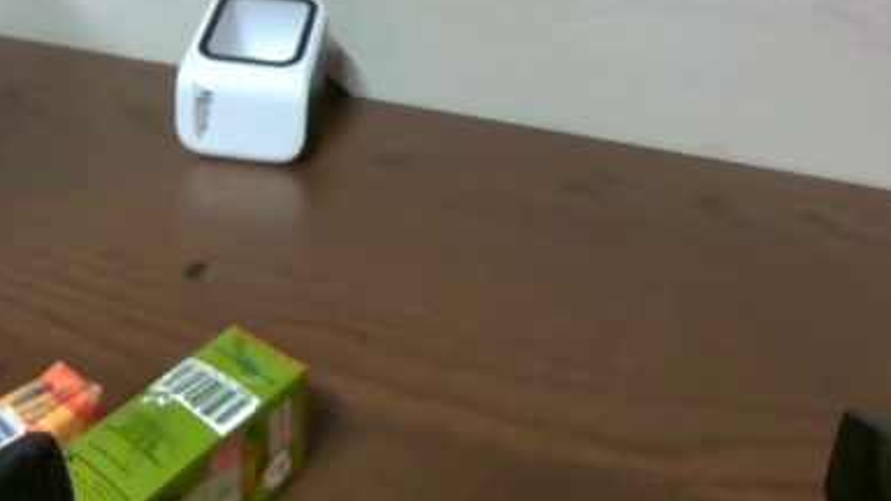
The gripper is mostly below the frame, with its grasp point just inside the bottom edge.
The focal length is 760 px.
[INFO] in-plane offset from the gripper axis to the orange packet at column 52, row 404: 0.12 metres left, 0.09 metres down.
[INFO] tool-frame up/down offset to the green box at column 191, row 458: 0.09 metres down.
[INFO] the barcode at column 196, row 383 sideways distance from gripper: 0.08 metres left.
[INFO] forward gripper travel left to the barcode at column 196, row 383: 0.13 metres.
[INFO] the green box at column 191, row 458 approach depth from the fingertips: 0.10 metres.
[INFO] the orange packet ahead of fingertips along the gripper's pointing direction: 0.12 metres.
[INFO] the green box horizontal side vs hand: Left.
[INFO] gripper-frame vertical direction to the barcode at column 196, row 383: Down.
